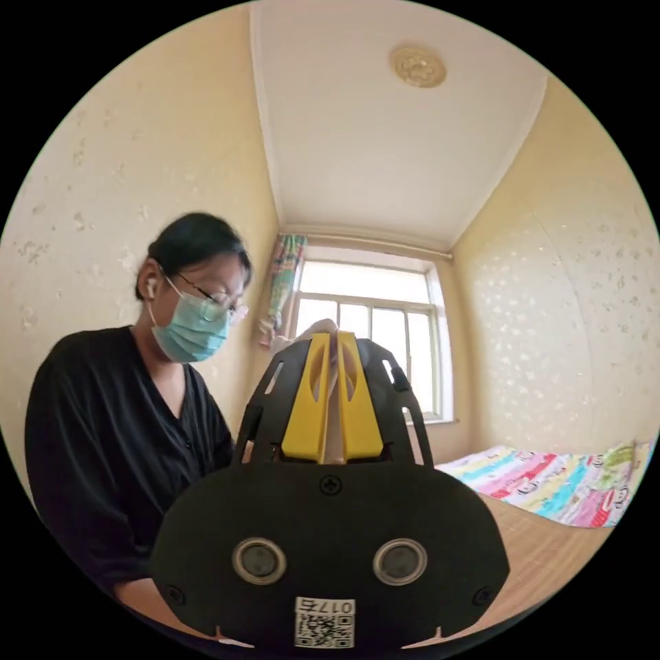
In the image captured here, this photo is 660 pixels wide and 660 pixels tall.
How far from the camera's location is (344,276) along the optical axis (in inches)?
113.09

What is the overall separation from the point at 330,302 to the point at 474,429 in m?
2.636

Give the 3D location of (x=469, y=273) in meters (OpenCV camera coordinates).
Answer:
(2.103, -0.913, 2.281)

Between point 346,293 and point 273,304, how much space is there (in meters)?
1.103

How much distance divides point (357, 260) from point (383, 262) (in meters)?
0.435

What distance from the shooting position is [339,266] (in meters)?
2.937

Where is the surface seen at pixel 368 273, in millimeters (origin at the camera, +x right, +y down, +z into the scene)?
(671, -1000, 2920)

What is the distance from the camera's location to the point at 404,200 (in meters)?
2.148

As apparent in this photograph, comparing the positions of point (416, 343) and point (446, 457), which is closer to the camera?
point (446, 457)

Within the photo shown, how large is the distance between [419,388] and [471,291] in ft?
5.201

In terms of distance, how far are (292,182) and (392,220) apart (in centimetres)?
154.7

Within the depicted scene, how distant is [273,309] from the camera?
2.162m

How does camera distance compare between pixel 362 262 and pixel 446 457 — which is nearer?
pixel 446 457

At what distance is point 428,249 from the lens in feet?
8.997

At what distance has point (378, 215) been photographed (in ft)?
8.063

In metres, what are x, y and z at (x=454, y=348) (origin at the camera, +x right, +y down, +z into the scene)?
(1.744, 0.171, 2.282)

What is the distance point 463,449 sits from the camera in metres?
1.813

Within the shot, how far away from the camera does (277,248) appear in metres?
2.520

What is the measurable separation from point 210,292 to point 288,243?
2547mm

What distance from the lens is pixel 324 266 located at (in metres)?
2.923
